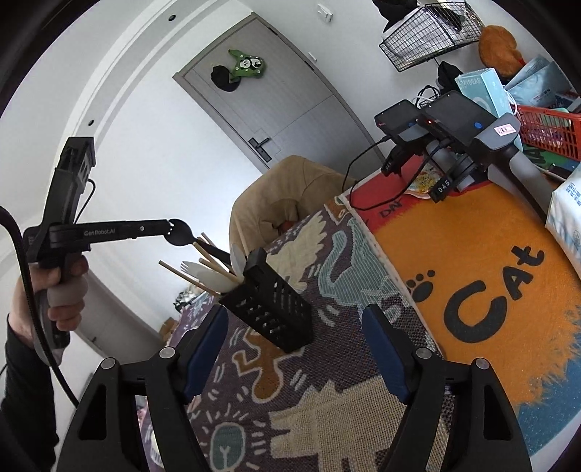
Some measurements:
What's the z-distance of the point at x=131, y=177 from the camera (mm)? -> I'd estimate 1683 mm.
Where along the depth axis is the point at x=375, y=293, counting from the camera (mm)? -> 258 mm from the camera.
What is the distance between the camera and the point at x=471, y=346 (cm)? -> Estimated at 13.5 cm.
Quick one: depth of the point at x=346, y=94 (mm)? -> Roughly 1290 mm.
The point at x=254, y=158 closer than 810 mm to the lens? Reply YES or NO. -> NO.
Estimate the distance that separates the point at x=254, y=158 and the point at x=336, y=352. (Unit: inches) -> Around 67.4 in, point to point.
